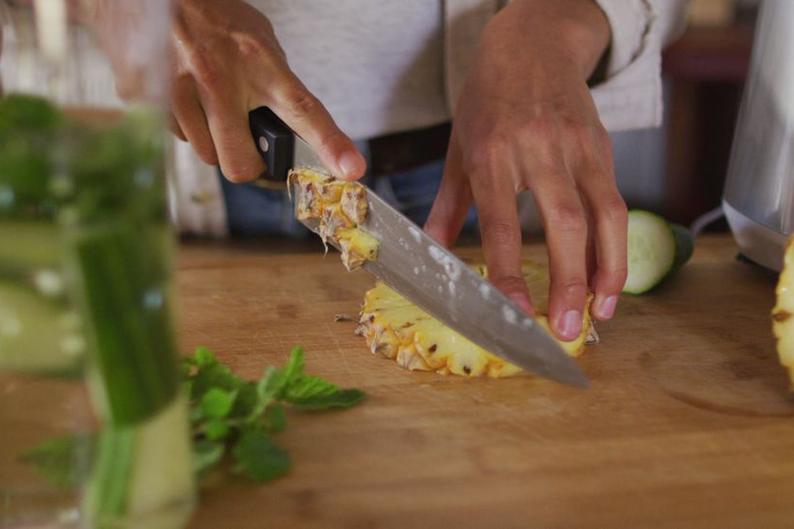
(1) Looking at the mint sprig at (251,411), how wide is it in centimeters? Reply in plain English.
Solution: From the image, the width of the mint sprig at (251,411) is estimated at 6.0 cm.
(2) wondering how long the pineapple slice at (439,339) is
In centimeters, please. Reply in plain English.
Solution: Measured end to end, the pineapple slice at (439,339) is approximately 11.7 cm.
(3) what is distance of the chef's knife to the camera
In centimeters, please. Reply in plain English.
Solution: From the lens, the chef's knife is about 70.1 cm away.
